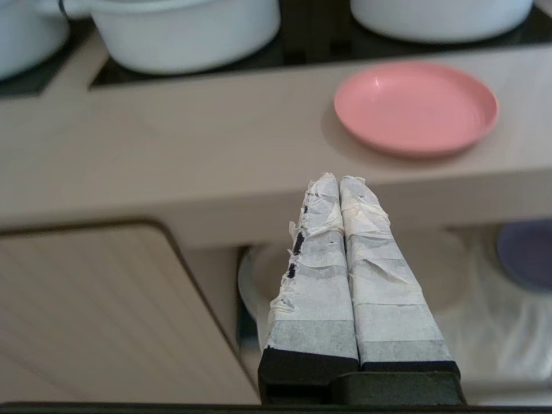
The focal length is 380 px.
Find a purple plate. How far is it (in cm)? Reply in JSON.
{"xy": [548, 250], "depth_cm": 80.6}
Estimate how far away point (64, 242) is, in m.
0.464
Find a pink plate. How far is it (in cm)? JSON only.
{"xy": [414, 107], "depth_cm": 50.0}
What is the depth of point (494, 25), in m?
0.588
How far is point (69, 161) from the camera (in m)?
0.489
